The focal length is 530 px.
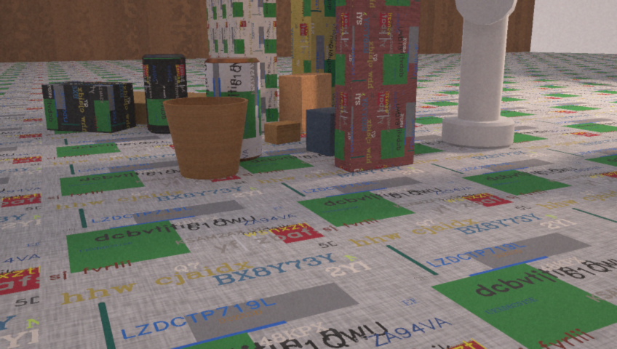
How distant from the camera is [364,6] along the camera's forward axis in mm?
549

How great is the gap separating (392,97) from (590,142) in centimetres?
34.9

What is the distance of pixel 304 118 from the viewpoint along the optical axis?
2.761ft

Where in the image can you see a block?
(281,132)

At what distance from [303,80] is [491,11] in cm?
29.1

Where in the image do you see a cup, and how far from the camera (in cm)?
(207, 134), 54.1 cm

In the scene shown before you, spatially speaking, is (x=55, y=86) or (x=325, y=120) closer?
(x=325, y=120)

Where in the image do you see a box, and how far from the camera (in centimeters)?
(89,106), 84.4 centimeters

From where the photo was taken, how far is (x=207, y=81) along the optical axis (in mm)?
629

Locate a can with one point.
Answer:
(162, 86)

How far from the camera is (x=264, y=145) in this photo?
74.4 centimetres

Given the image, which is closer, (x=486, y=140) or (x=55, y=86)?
(x=486, y=140)

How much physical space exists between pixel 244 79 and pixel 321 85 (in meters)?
0.276

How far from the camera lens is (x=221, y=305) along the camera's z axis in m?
0.295

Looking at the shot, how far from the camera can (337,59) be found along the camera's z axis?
58.3cm

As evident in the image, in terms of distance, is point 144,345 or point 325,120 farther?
point 325,120

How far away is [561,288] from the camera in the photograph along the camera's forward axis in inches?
12.30

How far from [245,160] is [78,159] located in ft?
0.688

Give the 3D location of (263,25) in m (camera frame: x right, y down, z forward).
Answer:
(-0.068, -0.226, 0.801)

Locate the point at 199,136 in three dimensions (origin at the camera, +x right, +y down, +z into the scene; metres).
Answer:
(-0.111, -0.039, 0.542)

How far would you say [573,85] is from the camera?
1663 mm
